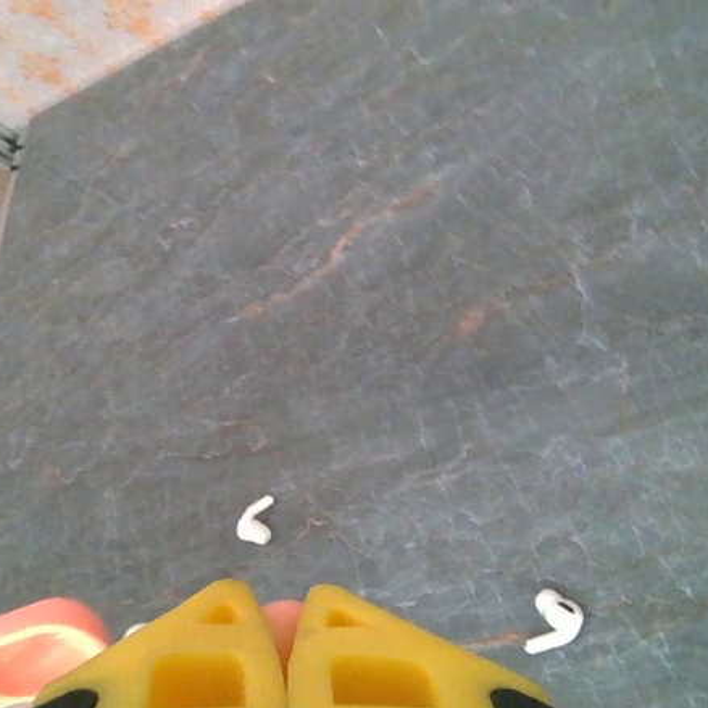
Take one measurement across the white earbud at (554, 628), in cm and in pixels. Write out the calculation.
True size: about 2.5 cm
Endpoints: (550, 649), (561, 597)
Apparent size = sqrt((561 - 550)^2 + (649 - 597)^2) = 53 px
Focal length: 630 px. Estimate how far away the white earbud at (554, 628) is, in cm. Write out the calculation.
Distance from the camera = focal length * true size / apparent size = 630 * 2.5 / 53 = 29.7 cm
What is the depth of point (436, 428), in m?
0.356
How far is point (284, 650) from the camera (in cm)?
7.2
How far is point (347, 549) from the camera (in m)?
0.368
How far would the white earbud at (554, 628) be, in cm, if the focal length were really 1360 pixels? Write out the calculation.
Distance from the camera = focal length * true size / apparent size = 1360 * 2.5 / 53 = 64.2 cm
